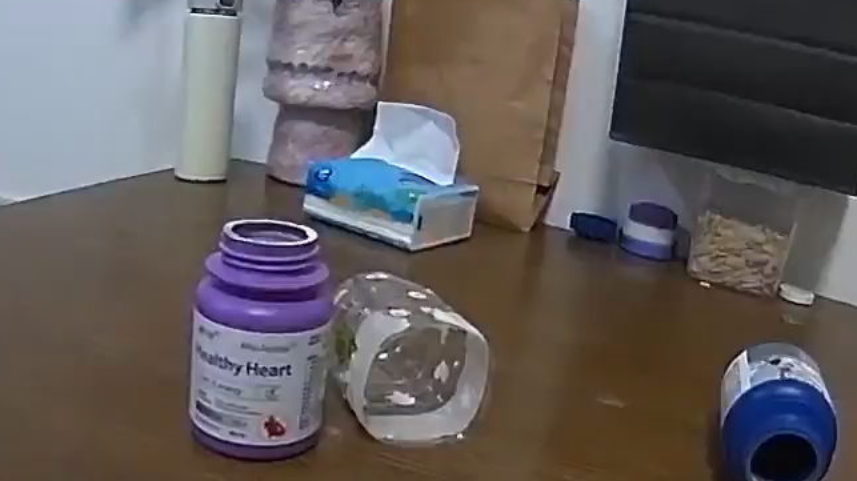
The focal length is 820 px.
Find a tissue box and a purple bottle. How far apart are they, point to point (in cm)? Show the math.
Tissue box: pixel (369, 196), depth ≈ 72.6 cm
Purple bottle: pixel (259, 352), depth ≈ 34.5 cm
Offset across the image ≈ 14.0 cm
Depth offset = 72.6 - 34.5 = 38.1 cm
Total distance = sqrt(offset across the image^2 + depth offset^2) = sqrt(14.0^2 + 38.1^2) = 40.6 cm
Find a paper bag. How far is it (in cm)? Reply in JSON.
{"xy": [480, 52], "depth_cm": 83.6}
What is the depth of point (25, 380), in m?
0.41
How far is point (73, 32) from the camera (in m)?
1.17
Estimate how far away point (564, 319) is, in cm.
59.5
